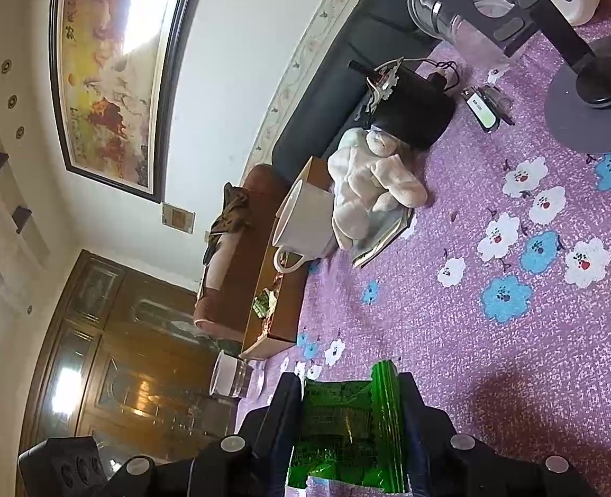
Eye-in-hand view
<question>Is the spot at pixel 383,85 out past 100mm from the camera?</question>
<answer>Yep.</answer>
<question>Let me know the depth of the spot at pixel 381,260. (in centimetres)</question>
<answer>Estimated at 24.5cm.</answer>
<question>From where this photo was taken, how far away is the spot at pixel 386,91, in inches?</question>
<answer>The spot at pixel 386,91 sits about 9.0in away.</answer>
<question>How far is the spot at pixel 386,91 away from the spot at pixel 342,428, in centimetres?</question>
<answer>The distance is about 23.2cm.</answer>
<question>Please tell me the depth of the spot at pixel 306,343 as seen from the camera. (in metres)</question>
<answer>It's roughly 0.322m from the lens.</answer>
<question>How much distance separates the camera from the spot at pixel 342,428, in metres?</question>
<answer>0.092m.</answer>
